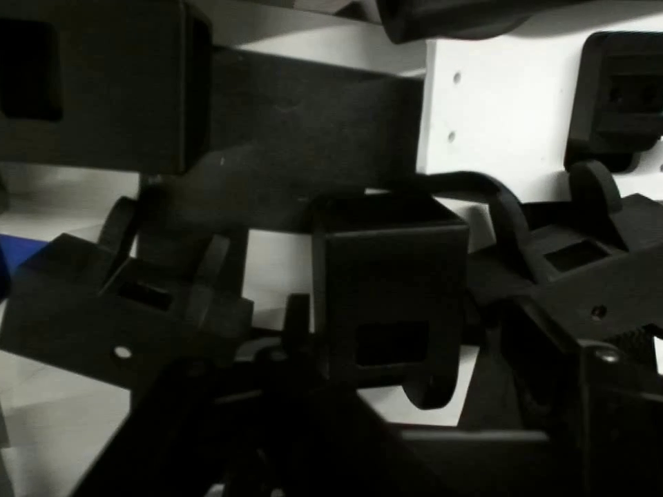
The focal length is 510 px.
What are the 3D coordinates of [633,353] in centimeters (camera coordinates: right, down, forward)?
(13.4, 4.7, 22.9)

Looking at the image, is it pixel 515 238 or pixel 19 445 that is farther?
pixel 19 445

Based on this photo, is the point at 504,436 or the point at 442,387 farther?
the point at 442,387

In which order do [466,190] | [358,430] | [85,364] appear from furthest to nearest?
[466,190]
[85,364]
[358,430]

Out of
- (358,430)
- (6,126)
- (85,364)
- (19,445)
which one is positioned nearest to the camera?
(358,430)

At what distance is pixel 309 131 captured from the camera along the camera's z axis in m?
0.18

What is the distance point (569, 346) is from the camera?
131 millimetres

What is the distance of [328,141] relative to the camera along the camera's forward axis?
182 mm

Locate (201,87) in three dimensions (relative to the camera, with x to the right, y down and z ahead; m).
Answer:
(-0.040, -0.050, 0.155)

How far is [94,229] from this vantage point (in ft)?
0.61

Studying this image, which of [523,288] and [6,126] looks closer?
[6,126]

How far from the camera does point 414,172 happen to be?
7.41 inches

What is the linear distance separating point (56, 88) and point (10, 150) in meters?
0.02

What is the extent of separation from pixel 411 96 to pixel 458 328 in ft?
0.27

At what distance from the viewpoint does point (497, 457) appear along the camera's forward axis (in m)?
0.09

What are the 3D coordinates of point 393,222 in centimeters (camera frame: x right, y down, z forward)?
(1.8, -0.8, 15.3)

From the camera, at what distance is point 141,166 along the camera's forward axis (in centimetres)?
13.8

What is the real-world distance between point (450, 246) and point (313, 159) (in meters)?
0.06

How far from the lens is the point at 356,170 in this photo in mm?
187

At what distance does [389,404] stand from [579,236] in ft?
0.35

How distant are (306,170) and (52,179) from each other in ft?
0.30

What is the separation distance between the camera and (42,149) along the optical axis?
0.13 metres

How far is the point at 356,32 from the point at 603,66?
0.08 metres
